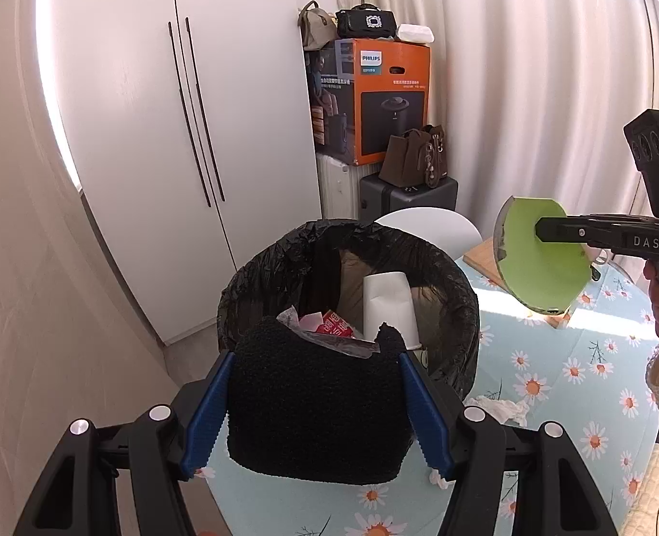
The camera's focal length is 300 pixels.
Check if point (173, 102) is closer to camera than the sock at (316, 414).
No
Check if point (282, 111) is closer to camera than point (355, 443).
No
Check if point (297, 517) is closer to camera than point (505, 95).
Yes
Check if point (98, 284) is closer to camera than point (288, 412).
No
